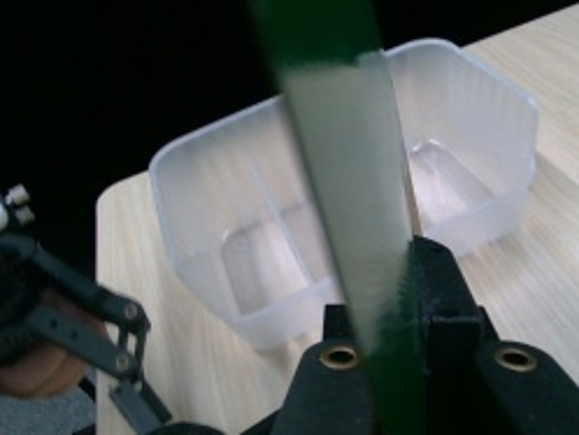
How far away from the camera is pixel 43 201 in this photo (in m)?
1.104

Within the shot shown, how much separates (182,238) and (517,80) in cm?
34.8

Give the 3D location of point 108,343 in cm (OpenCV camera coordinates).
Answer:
(-7.6, 5.4, 22.2)

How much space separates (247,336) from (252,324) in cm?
1.5

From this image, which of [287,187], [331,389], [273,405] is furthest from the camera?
[287,187]

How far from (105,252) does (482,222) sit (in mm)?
320

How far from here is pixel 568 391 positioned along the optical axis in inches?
2.31

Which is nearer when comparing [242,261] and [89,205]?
[242,261]

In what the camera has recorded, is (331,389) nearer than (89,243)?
Yes

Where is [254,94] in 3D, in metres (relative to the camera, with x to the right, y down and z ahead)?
(-0.069, -0.258, 1.087)

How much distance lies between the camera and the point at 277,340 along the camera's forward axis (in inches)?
13.05

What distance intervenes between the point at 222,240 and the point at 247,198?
0.040 m

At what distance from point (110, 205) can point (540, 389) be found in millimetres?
493

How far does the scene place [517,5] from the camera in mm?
1217

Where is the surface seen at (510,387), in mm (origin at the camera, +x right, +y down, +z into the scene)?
(28, 22, 61)

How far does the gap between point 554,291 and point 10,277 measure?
0.974 feet

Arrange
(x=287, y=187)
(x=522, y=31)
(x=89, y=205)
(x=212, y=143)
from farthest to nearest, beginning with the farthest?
(x=89, y=205) > (x=522, y=31) > (x=287, y=187) > (x=212, y=143)

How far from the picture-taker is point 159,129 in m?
1.073

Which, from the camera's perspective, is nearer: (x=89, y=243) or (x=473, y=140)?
(x=473, y=140)

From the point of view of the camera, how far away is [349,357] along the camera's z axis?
0.073 metres

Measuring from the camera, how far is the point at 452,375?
0.242 ft

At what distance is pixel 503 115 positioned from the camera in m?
0.334

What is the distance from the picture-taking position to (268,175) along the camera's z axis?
0.409 meters
